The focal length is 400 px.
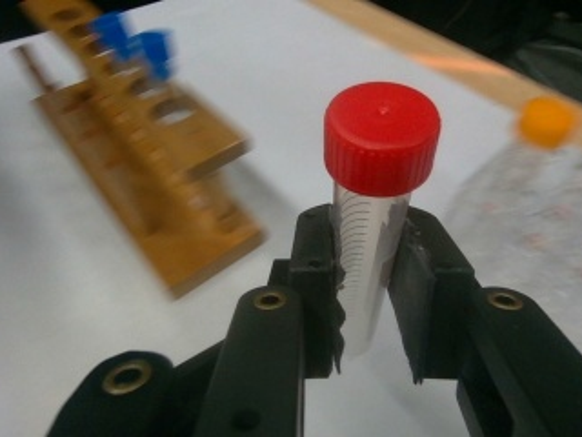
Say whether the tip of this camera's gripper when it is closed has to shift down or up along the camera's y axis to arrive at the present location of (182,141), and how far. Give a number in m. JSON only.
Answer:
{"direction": "up", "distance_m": 0.044}

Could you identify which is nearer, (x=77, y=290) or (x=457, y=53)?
(x=77, y=290)

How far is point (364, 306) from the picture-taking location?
91 mm

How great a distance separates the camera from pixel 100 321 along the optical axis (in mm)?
234

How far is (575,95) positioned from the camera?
4.582ft

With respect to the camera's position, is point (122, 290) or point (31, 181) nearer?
point (122, 290)

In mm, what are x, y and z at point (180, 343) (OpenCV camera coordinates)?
(-60, 68, 222)

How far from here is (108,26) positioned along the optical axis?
20.3 cm

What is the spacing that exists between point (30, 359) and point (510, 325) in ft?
0.799

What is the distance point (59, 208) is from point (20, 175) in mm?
54

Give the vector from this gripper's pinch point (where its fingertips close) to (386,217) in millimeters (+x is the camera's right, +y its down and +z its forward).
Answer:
(-2, -7, -43)

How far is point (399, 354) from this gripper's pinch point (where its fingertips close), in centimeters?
12.6

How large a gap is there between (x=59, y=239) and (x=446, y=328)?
0.271 meters

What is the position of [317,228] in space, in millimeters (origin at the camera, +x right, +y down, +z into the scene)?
(6, 2, 90)

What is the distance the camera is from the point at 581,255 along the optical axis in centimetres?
21.2

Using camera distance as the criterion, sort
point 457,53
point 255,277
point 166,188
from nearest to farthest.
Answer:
1. point 255,277
2. point 166,188
3. point 457,53

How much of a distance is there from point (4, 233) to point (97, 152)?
0.081 meters

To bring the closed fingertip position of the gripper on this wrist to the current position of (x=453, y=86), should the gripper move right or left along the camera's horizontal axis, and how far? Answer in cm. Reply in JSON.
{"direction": "right", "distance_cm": 13.9}

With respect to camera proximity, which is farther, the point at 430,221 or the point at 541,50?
the point at 541,50

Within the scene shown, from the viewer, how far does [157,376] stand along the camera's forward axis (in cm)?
5.9

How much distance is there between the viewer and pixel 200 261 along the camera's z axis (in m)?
0.238

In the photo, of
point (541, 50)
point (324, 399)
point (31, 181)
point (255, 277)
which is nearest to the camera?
point (324, 399)

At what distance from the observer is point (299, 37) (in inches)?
17.35

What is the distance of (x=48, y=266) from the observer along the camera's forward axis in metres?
0.260

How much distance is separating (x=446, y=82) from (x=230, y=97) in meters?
0.209

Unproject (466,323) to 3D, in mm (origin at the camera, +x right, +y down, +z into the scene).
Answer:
(33, 19, 71)

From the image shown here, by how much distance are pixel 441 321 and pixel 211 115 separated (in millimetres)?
170
